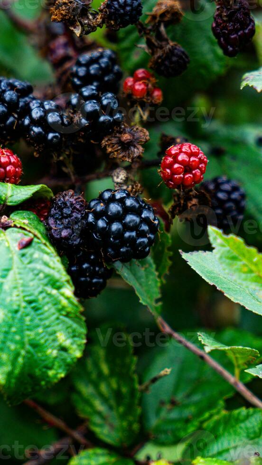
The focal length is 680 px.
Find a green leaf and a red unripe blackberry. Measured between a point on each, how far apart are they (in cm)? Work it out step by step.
Green leaf: pixel (108, 388), depth ≈ 23.9 cm
Red unripe blackberry: pixel (183, 166), depth ≈ 19.6 cm
Difference across the image ≈ 7.8 cm
Depth difference = 23.9 - 19.6 = 4.3 cm
Distance = √(difference across the image² + depth difference²) = √(7.8² + 4.3²) = 8.9 cm
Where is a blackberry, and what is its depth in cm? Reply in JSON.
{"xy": [121, 226], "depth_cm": 18.1}
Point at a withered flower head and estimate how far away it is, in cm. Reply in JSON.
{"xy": [126, 143], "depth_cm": 19.8}
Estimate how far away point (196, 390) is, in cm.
23.7
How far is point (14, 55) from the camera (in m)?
0.302
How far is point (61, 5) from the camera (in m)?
0.197
